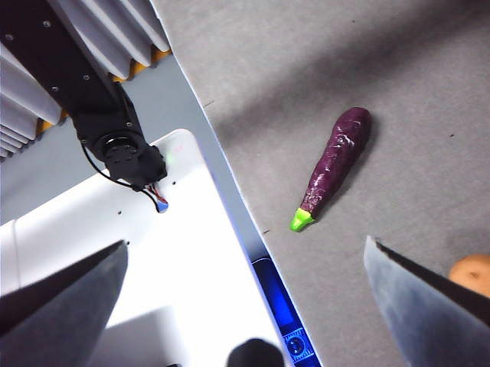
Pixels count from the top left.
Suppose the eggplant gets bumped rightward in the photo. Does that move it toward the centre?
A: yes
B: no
B
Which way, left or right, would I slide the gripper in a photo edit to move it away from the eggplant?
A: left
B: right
A
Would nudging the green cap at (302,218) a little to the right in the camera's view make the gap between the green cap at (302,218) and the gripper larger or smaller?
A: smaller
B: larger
B
